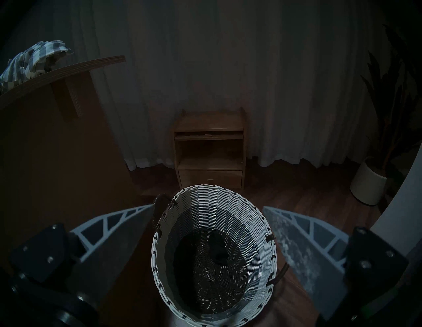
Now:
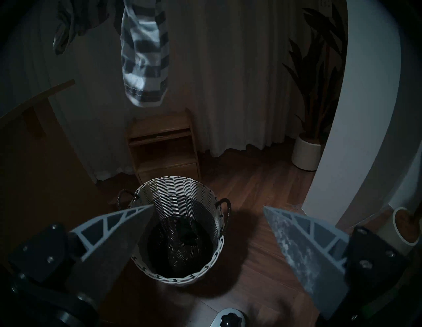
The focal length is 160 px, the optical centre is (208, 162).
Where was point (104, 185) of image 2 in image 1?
[142, 172]
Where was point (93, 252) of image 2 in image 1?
on the gripper
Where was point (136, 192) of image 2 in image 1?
[175, 197]
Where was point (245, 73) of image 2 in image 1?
[316, 78]
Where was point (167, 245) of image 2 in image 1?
[195, 258]
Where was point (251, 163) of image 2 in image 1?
[304, 182]
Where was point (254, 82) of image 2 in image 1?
[325, 90]
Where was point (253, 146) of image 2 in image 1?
[308, 162]
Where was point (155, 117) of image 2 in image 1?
[206, 112]
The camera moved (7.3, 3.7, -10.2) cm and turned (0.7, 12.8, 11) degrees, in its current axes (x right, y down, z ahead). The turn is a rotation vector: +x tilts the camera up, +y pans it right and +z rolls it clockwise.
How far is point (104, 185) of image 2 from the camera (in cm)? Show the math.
Match in image 1: (142, 172)
Lens distortion: too large to triangulate
Depth ≈ 116.1 cm
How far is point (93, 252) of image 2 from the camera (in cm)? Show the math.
Match in image 1: it moves with the camera, so can't triangulate
Depth ≈ 5.6 cm
